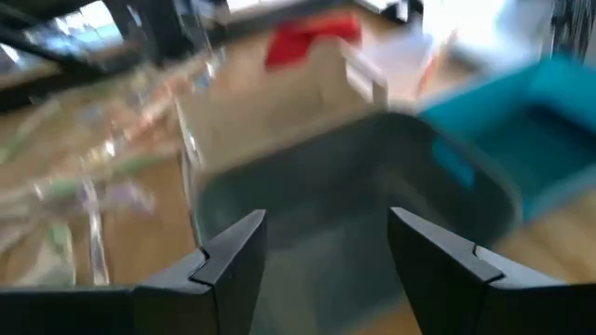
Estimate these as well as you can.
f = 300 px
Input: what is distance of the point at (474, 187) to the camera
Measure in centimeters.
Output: Looks like 21.5 centimeters.
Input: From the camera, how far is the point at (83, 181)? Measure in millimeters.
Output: 329 millimeters or so.
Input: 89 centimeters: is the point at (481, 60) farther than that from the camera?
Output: no
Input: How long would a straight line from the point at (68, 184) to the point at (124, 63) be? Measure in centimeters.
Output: 27.7 centimeters or so.
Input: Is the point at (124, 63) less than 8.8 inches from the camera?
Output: no
